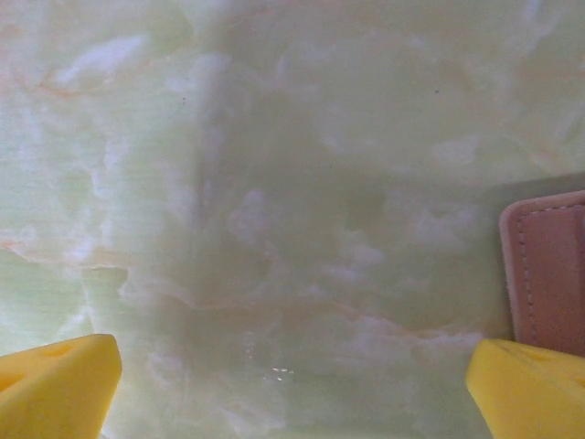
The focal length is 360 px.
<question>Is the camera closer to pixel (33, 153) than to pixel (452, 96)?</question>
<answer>No.</answer>
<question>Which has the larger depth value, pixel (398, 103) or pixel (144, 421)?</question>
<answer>That would be pixel (144, 421).</answer>
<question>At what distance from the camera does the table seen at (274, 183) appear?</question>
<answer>It's 9.7 centimetres away.</answer>
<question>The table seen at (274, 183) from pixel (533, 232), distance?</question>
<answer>Estimated: 6.5 centimetres.</answer>
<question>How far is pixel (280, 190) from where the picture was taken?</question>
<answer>About 9.7 centimetres.</answer>
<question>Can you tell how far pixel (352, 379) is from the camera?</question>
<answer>Around 9.8 centimetres.</answer>
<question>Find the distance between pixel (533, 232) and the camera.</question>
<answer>Around 8.6 centimetres.</answer>
